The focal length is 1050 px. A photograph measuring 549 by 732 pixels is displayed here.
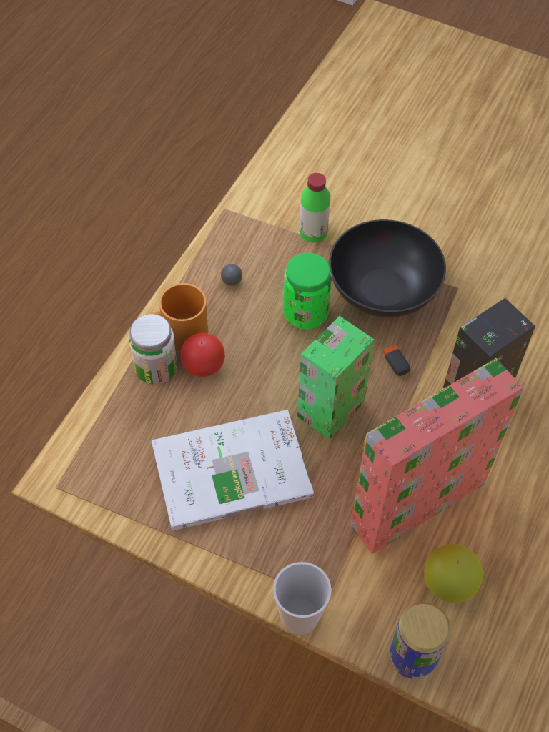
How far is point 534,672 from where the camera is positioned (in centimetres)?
141.8

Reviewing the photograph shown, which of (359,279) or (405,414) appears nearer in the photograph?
(405,414)

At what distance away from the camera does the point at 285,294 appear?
5.477ft

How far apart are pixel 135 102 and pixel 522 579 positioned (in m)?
2.100

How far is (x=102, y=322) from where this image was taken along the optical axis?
268.4 centimetres

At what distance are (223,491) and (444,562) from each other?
0.337 m

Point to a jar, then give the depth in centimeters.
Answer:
[153,349], 157.0 centimeters

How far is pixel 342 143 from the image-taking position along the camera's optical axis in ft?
6.384

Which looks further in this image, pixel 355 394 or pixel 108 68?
pixel 108 68

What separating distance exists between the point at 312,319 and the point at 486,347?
1.018ft

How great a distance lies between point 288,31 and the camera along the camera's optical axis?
129.70 inches

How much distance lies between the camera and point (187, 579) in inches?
58.41

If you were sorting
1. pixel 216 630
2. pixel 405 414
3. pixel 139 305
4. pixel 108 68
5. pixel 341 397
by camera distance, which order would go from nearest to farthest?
pixel 405 414 < pixel 341 397 < pixel 216 630 < pixel 139 305 < pixel 108 68

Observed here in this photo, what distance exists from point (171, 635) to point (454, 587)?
0.989 metres

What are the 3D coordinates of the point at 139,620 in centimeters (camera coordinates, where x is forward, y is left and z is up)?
(226.3, 29.2, -54.8)

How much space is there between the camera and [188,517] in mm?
1517

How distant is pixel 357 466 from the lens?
5.186 ft

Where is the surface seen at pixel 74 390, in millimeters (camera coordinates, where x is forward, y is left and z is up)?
(2573, 490, -60)
